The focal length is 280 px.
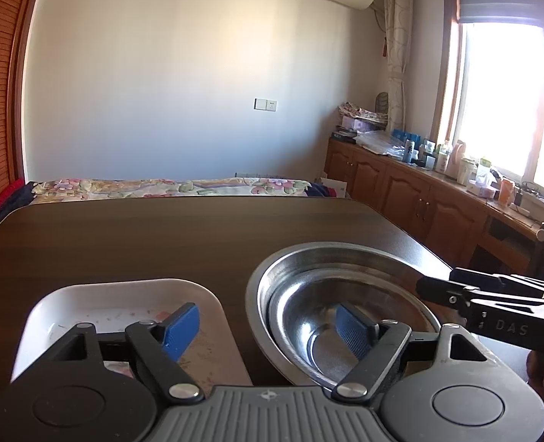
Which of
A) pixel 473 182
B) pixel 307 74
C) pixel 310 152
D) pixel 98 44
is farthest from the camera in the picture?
pixel 310 152

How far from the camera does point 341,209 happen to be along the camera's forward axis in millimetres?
524

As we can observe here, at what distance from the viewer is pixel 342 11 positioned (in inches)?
73.24

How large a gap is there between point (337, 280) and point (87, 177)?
2.225 metres

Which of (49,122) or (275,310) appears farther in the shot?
(49,122)

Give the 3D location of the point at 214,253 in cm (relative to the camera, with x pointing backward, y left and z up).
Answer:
(-32.4, 6.7, -3.8)

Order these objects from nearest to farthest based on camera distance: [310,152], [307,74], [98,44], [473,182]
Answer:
1. [473,182]
2. [98,44]
3. [307,74]
4. [310,152]

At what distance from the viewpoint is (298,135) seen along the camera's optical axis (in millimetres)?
2239

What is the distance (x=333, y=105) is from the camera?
2206 millimetres

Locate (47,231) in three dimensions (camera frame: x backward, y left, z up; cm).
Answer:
(-30.7, 31.6, -0.8)

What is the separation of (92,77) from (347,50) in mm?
2015

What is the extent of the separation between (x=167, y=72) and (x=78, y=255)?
6.291 feet

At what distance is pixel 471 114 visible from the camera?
1.480 metres

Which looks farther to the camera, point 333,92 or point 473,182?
point 333,92

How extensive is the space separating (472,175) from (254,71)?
5.406ft

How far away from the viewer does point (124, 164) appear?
6.261ft

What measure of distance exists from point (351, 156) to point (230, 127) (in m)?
0.936

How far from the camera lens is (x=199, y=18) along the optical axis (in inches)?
64.13

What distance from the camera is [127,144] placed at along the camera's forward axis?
1.856m

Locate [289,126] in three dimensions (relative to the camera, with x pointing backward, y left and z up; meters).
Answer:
(-2.189, -0.142, 0.758)

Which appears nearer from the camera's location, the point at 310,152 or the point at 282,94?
the point at 282,94

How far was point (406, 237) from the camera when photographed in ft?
1.483

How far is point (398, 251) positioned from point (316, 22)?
2223 mm
